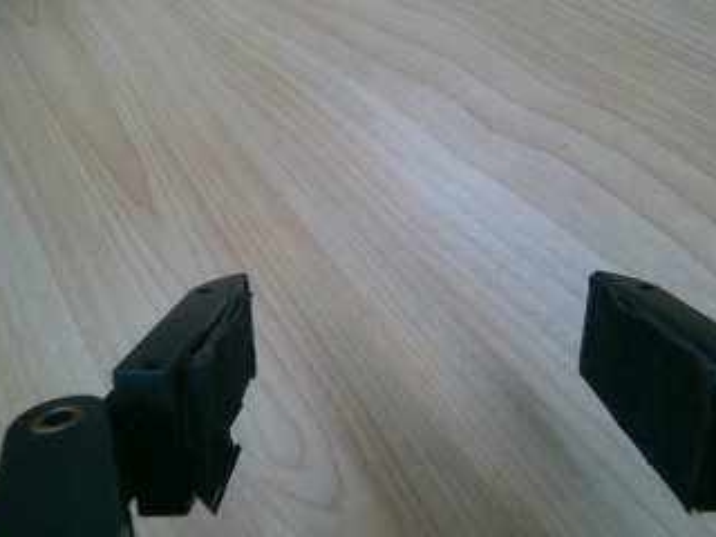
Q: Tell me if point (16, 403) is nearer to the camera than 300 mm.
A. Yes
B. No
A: A
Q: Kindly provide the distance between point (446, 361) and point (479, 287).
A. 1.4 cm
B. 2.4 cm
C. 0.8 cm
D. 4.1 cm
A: B
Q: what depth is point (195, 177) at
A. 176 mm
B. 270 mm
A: A
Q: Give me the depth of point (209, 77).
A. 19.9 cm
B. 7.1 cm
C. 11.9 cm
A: A
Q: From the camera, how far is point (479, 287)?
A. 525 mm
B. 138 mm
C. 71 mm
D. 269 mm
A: B
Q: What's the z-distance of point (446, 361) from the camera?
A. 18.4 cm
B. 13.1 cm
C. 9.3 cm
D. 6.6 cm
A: B
